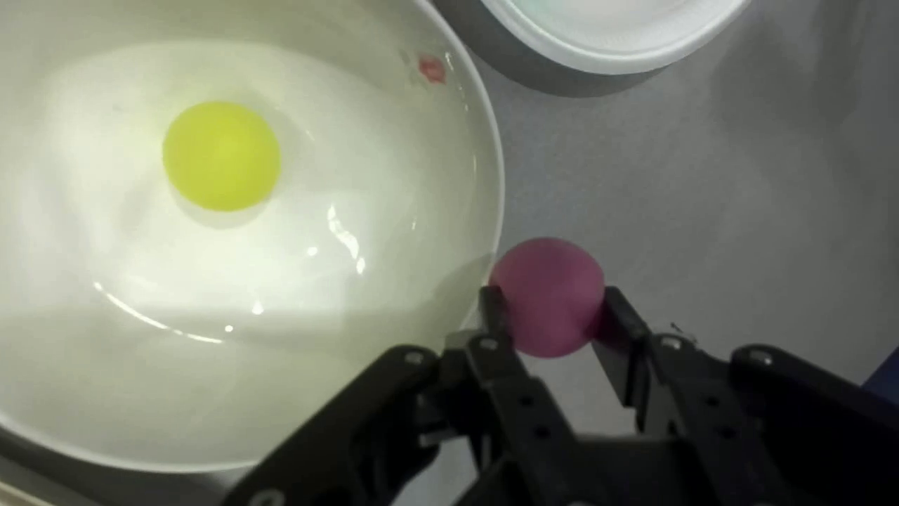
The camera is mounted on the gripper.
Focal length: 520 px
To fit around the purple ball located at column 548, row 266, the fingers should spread 3.6 centimetres.
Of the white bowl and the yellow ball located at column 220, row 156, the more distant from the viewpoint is the white bowl.
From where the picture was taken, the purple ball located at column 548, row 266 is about 16.3 centimetres away.
